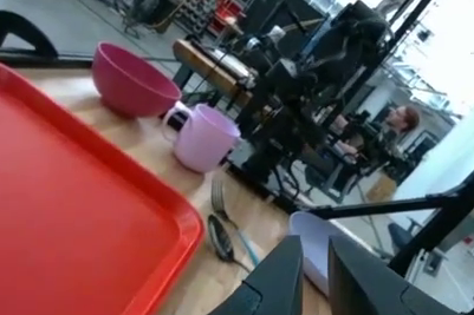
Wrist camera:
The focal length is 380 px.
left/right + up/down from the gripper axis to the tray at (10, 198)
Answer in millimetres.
Left: 252 mm, then down: 65 mm.
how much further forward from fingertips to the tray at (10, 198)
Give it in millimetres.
Approx. 214 mm.
